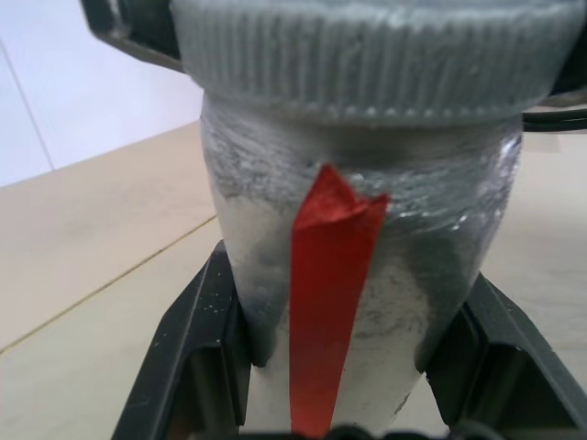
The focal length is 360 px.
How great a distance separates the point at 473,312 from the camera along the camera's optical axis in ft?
0.210

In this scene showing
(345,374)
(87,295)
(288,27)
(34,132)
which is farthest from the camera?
(34,132)

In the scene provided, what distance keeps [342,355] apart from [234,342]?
0.019 m

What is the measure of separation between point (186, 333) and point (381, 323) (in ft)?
0.106

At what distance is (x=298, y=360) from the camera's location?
0.205 feet

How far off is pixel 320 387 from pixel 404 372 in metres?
0.017

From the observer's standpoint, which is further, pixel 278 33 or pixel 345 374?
pixel 345 374

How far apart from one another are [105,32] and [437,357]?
0.267 feet

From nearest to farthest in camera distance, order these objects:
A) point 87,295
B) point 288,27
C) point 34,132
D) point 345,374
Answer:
point 288,27 → point 345,374 → point 87,295 → point 34,132

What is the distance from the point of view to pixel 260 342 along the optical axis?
0.222ft

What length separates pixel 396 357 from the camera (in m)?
0.064

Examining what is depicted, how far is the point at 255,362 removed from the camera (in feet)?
0.246

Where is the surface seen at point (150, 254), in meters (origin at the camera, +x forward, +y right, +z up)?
(0.335, -0.134, -0.032)

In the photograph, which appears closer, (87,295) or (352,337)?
(352,337)

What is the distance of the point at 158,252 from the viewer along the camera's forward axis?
1.111 feet

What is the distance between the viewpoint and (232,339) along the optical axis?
61 mm

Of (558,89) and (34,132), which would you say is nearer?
(558,89)

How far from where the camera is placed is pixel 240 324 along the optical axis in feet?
0.221

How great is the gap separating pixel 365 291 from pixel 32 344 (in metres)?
0.277

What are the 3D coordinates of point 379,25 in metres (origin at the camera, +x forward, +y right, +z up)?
(0.041, 0.010, 0.022)

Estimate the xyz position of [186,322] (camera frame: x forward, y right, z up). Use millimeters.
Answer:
(63, -19, -18)

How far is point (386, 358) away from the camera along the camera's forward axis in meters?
0.064
